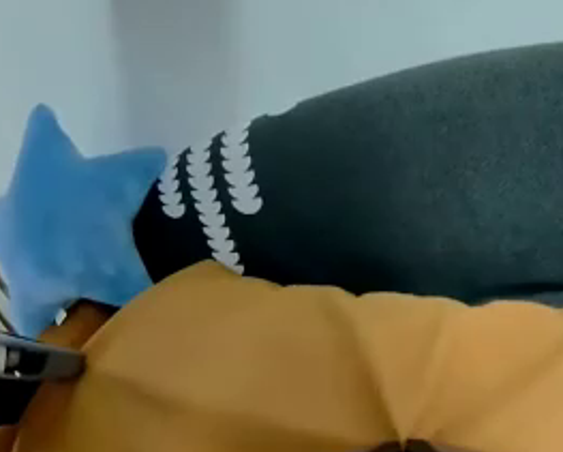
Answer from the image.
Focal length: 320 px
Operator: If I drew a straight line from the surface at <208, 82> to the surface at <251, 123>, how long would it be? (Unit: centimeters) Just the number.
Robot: 10.7
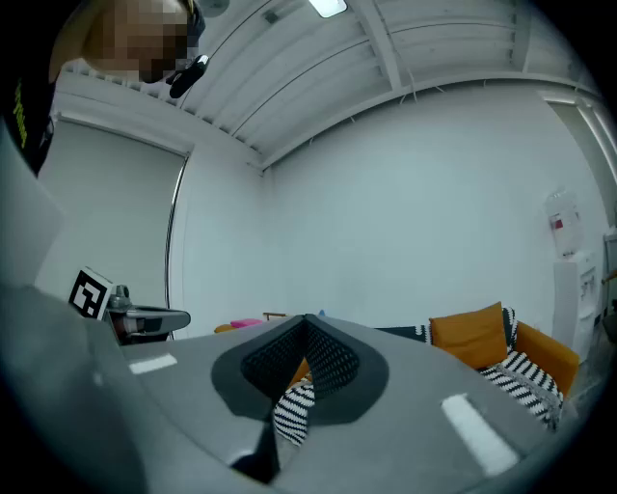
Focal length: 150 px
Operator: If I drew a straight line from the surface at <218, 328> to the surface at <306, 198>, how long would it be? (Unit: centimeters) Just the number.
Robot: 158.6
